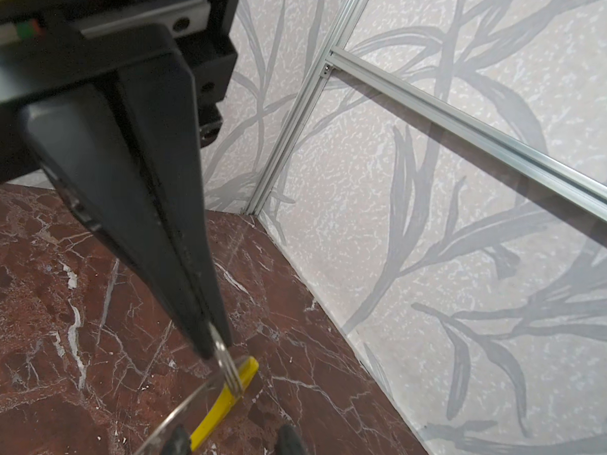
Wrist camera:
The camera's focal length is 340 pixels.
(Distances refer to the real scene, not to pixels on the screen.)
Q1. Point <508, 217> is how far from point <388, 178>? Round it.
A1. 0.20 metres

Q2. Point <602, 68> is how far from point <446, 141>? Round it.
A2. 0.18 metres

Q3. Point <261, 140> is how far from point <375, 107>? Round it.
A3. 0.27 metres

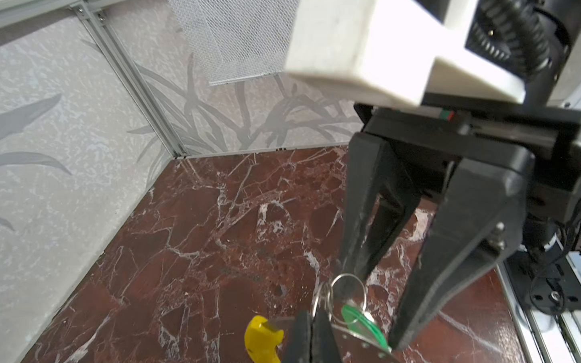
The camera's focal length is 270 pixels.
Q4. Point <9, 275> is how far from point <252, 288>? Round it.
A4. 0.41 metres

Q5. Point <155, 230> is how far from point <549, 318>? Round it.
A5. 0.66 metres

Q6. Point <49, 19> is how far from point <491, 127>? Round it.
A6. 0.76 metres

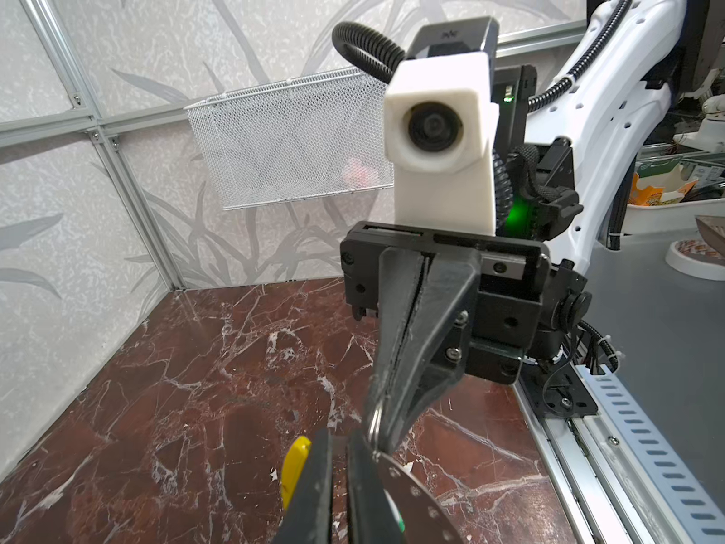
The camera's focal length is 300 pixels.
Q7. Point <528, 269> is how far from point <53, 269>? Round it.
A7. 0.73 metres

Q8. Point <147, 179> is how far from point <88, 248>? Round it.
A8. 0.19 metres

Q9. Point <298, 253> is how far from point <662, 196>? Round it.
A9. 0.76 metres

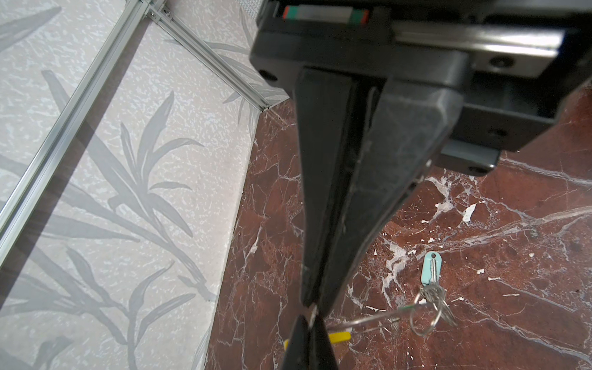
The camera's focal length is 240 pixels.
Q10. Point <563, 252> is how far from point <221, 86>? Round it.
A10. 0.84 metres

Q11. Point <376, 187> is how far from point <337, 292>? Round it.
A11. 0.04 metres

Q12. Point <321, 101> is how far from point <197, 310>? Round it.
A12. 0.66 metres

